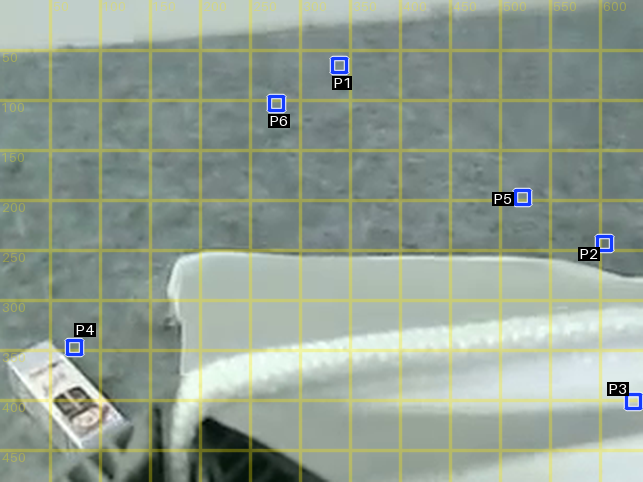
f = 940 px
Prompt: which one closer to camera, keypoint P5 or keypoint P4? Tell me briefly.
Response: Keypoint P4 is closer to the camera.

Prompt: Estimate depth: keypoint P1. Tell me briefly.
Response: Close to 50.0 cm.

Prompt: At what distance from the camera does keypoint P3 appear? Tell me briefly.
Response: About 12.9 cm.

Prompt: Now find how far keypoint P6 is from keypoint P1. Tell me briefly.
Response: ~5.2 cm

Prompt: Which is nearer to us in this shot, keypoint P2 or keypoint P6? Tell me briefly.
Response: Looks like keypoint P2.

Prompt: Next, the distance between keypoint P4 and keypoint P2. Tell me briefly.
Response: Looks like 21.6 cm.

